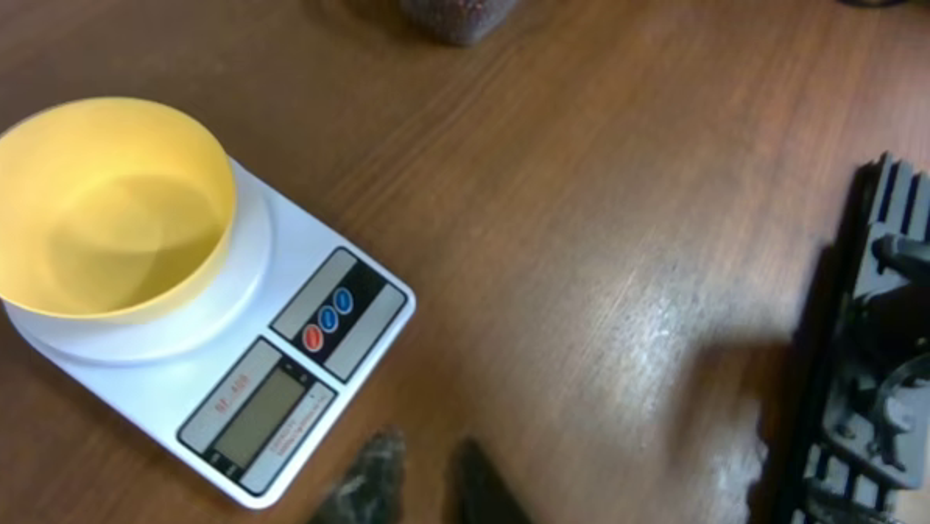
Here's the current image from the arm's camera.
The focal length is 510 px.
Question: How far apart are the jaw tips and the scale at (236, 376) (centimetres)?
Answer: about 20.9 centimetres

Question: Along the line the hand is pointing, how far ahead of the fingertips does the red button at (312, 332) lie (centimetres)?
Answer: about 18.0 centimetres

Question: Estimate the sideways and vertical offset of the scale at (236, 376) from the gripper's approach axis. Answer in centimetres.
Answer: 10.6 centimetres to the left / 9.5 centimetres down

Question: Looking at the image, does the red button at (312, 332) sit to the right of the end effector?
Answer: no

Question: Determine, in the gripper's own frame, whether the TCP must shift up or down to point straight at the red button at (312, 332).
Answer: down

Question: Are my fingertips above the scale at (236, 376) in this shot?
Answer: no

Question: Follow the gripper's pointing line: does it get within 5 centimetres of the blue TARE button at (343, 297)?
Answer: no

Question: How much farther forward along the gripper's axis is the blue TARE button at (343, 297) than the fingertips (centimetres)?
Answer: about 20.0 centimetres

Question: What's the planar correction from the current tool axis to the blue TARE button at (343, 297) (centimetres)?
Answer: 5.3 centimetres to the left / 7.1 centimetres down

